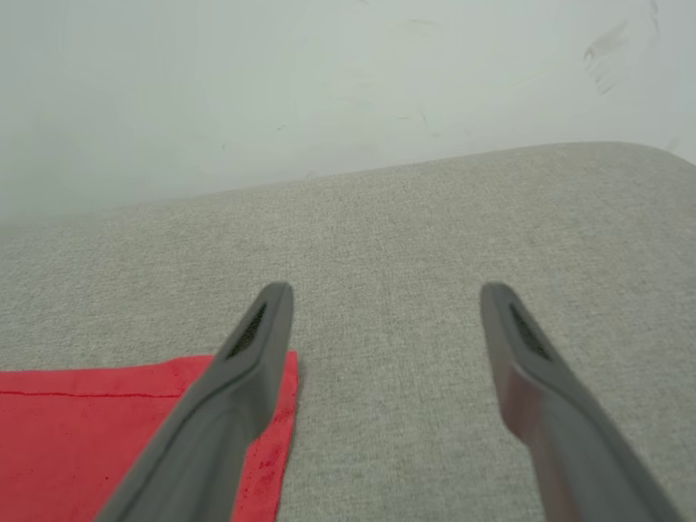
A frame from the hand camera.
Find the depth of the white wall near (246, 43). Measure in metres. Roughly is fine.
0.50 metres.

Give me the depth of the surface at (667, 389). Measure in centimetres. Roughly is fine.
20 centimetres.

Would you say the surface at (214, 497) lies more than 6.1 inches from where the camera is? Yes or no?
No.

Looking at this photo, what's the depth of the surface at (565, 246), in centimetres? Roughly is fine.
28 centimetres.

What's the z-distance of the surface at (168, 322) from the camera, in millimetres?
266 millimetres.

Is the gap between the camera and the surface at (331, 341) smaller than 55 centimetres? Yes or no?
Yes.

